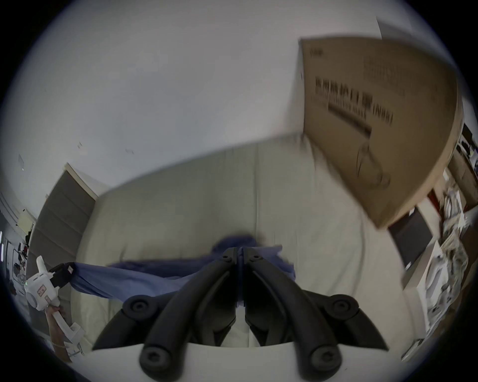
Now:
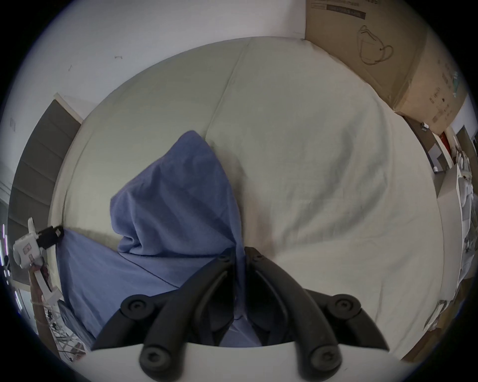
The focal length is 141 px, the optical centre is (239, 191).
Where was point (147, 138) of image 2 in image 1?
hidden
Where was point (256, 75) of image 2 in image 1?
[273, 246]
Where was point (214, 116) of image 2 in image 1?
hidden
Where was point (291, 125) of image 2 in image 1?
hidden
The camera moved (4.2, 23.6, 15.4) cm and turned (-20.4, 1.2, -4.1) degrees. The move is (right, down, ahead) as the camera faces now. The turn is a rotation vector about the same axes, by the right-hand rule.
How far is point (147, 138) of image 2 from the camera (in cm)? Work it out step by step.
Same point in image 1: hidden, so can't triangulate
Estimated depth ≈ 18.8 cm
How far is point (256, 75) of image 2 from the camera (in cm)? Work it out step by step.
Same point in image 1: (273, 246)
Lens distortion: too large to triangulate
Estimated depth ≈ 20.7 cm
